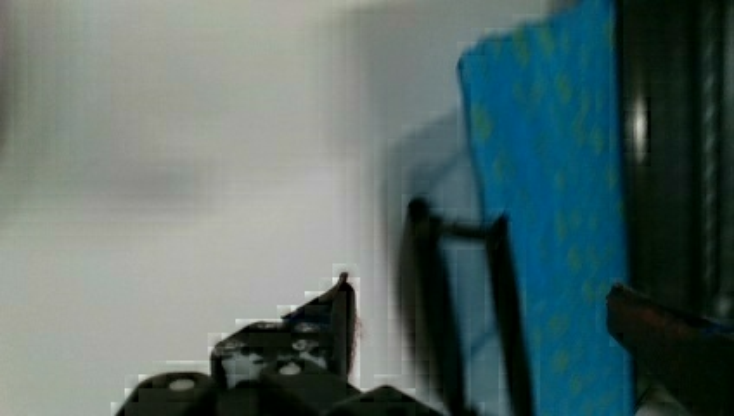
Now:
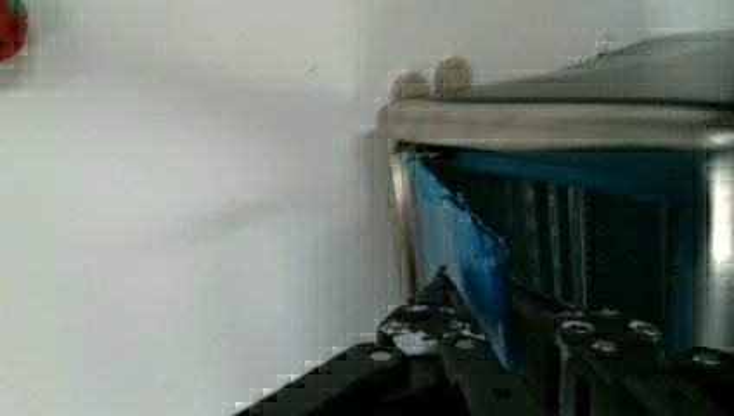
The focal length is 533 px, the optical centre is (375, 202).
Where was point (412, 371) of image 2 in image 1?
on the gripper
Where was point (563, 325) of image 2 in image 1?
on the gripper
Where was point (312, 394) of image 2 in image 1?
on the gripper
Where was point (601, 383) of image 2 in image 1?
on the gripper
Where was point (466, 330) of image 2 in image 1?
on the gripper
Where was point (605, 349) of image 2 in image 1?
on the gripper
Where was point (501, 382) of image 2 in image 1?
on the gripper
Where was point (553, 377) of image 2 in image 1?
on the gripper
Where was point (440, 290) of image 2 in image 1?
on the gripper
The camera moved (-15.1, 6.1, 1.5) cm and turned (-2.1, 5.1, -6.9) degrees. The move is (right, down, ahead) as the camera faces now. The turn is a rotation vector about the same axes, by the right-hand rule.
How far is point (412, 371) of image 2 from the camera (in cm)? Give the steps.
In image 1: it moves with the camera, so can't triangulate
Depth ≈ 11.0 cm
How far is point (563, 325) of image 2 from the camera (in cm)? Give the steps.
In image 1: it moves with the camera, so can't triangulate
Depth ≈ 12.8 cm
